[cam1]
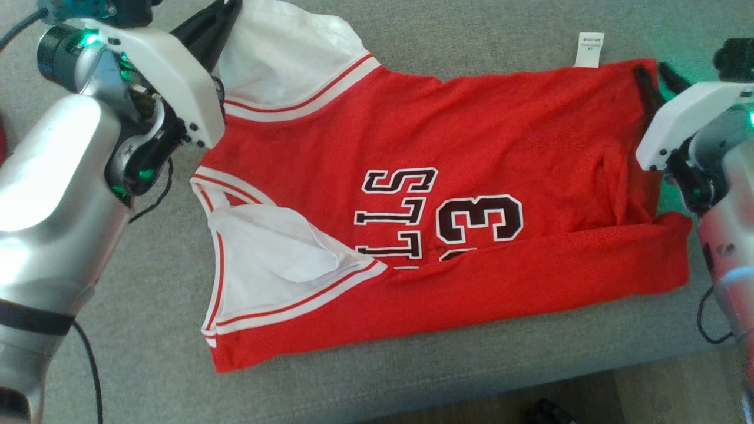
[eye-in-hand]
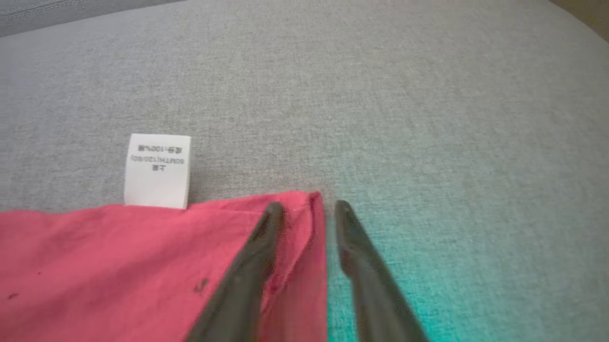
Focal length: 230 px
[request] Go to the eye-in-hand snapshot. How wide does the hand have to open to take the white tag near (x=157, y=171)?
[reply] Around 1.1 in.
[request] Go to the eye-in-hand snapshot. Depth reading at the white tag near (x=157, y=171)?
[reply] Around 4.0 in.
